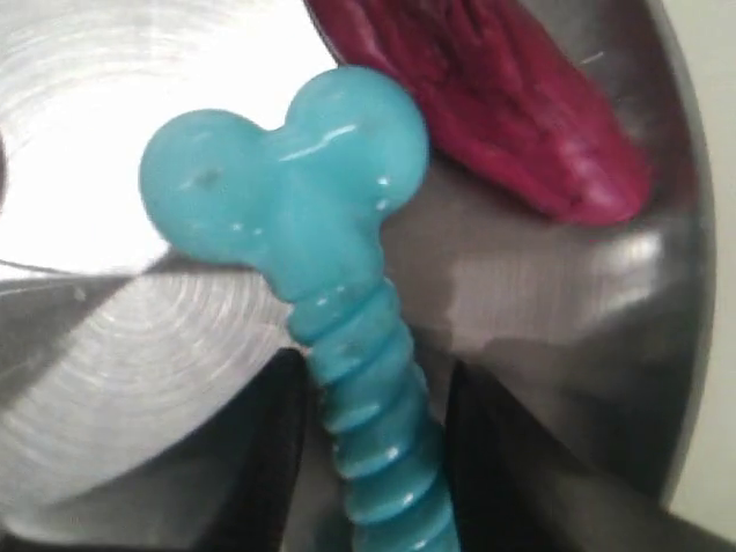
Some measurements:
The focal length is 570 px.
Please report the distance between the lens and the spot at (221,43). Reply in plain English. In this image, the depth of the spot at (221,43) is roughly 124 mm.
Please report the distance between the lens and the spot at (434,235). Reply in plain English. In this image, the depth of the spot at (434,235) is roughly 133 mm.
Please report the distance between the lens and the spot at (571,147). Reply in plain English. In this image, the depth of the spot at (571,147) is roughly 110 mm.
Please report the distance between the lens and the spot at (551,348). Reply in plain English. In this image, the depth of the spot at (551,348) is roughly 138 mm.
